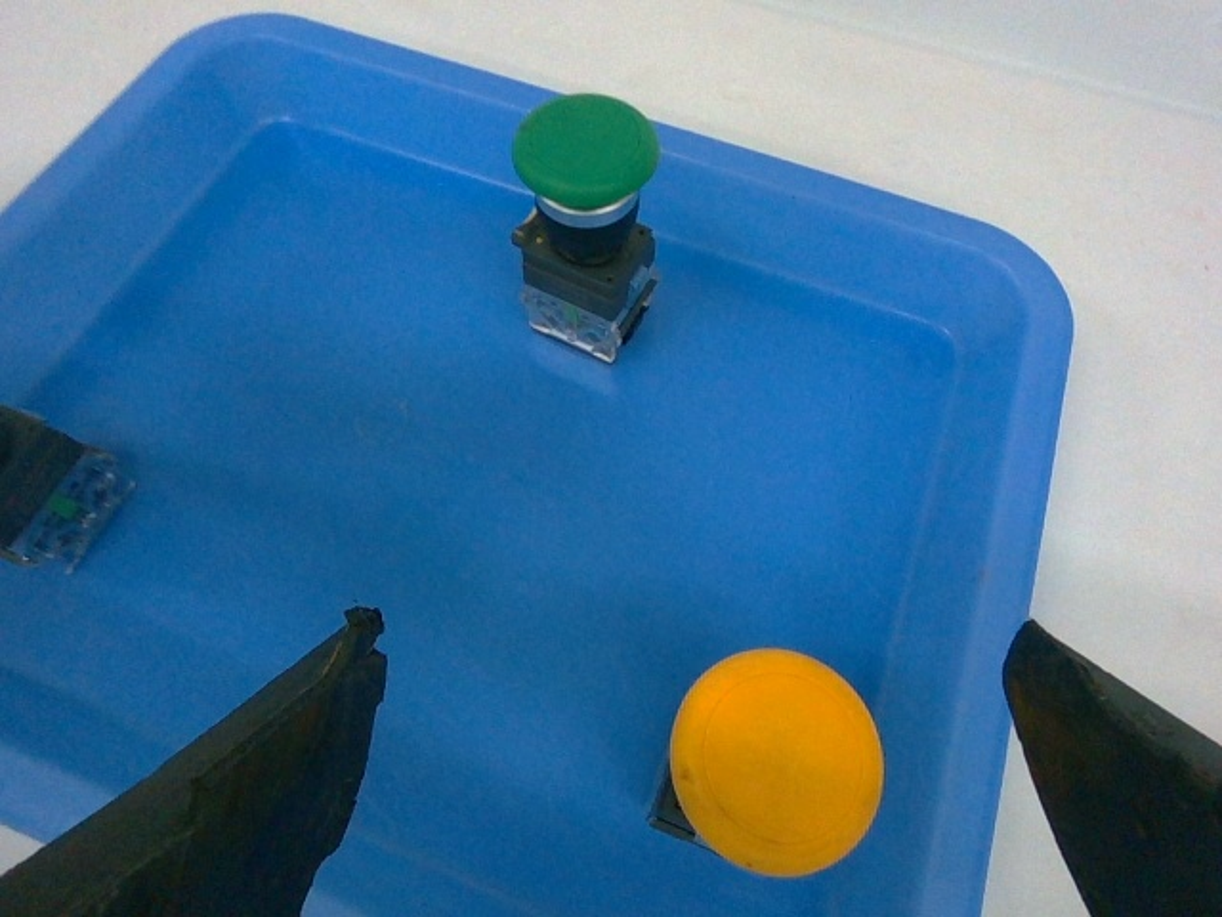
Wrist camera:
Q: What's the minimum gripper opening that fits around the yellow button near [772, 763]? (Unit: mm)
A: 41
